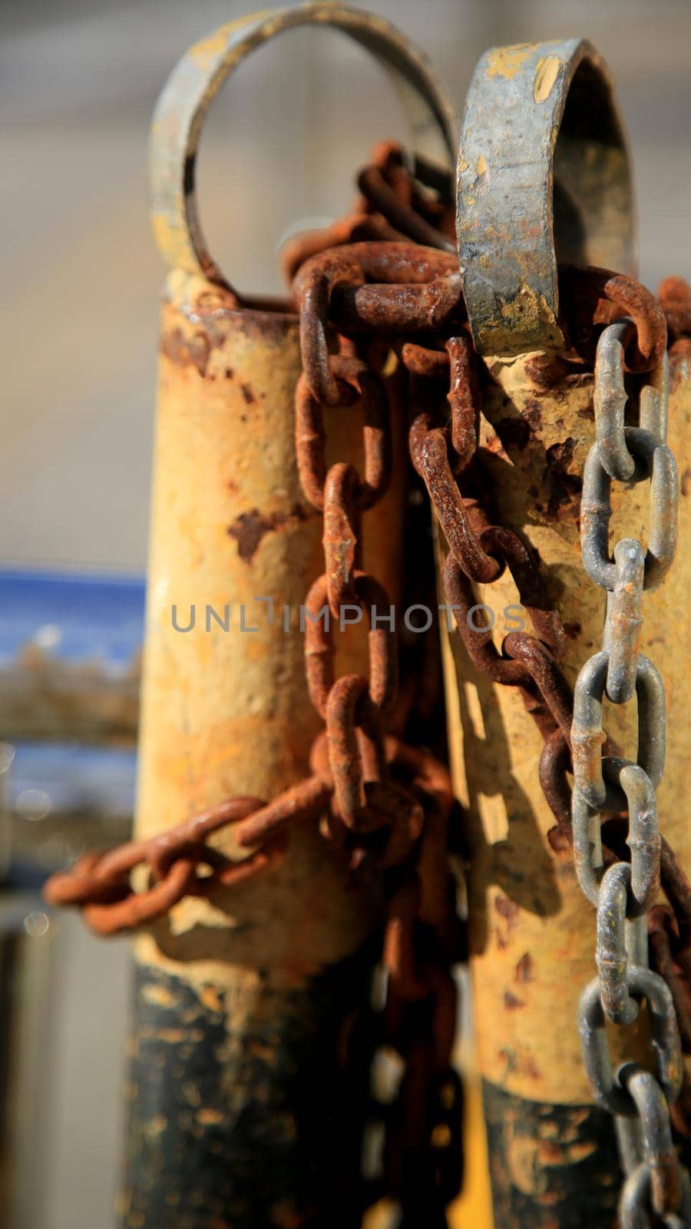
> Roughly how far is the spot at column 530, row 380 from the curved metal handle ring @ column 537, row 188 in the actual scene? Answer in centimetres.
Just about 5.1 centimeters.
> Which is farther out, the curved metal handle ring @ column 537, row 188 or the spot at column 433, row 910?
That's the spot at column 433, row 910.
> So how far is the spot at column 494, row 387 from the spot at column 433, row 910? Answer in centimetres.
My estimate is 14.9 centimeters.
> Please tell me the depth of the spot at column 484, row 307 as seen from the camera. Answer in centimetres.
Estimated at 42.5 centimeters.
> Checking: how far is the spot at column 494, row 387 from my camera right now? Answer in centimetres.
Its depth is about 44.8 centimeters.
